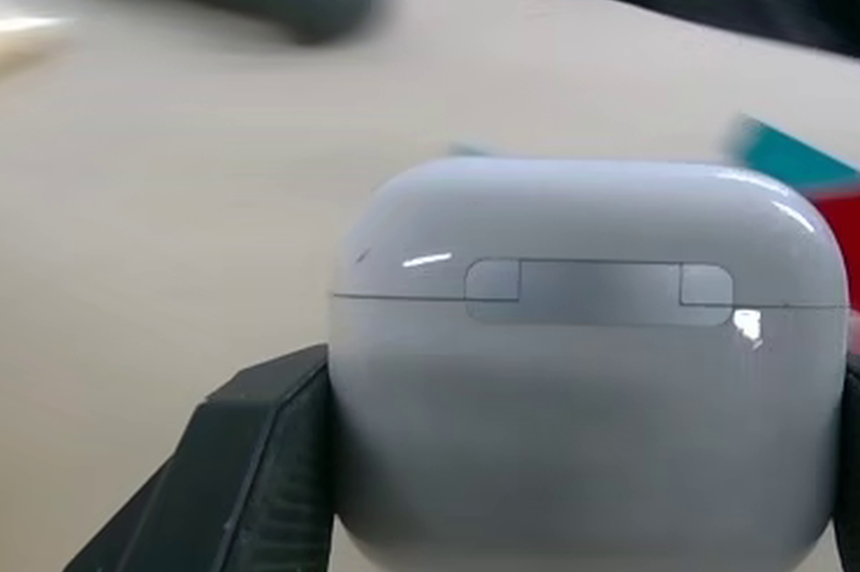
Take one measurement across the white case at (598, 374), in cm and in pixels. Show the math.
Actual size ≈ 5.0 cm
Edges: (329, 367), (841, 382)
Apparent size = √((841 - 329)² + (382 - 367)²) = 512 px
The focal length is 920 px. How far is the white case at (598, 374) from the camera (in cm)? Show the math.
Distance = focal length × actual size / apparent size = 920 × 5.0 / 512 = 9.0 cm
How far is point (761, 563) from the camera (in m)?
0.087
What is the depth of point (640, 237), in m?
0.085
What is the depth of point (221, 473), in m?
0.070
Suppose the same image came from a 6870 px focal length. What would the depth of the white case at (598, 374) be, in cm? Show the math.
Distance = focal length × actual size / apparent size = 6870 × 5.0 / 512 = 67.1 cm
